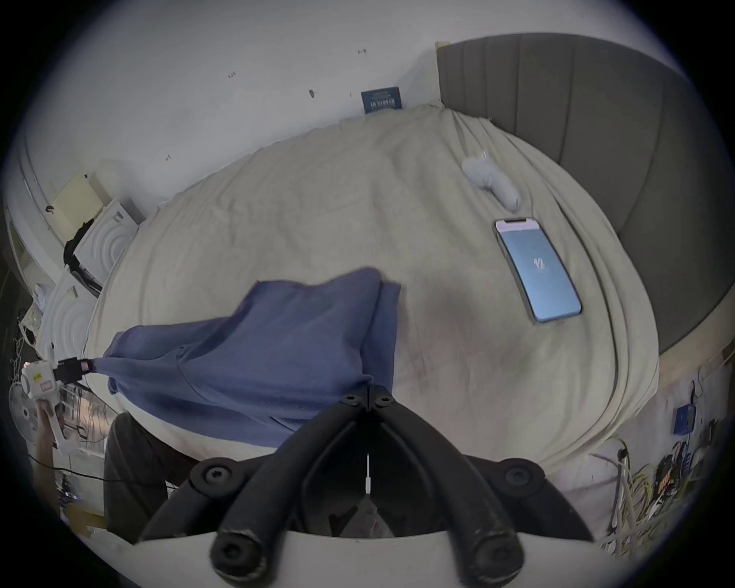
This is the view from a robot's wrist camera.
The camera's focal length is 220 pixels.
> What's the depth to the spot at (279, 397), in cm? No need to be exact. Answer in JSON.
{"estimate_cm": 16}
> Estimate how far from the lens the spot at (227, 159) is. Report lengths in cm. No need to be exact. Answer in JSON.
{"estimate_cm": 91}
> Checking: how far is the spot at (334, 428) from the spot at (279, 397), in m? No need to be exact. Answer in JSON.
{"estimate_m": 0.12}
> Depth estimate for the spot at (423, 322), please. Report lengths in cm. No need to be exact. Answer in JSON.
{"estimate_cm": 20}
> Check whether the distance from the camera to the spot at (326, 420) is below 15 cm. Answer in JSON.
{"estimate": true}
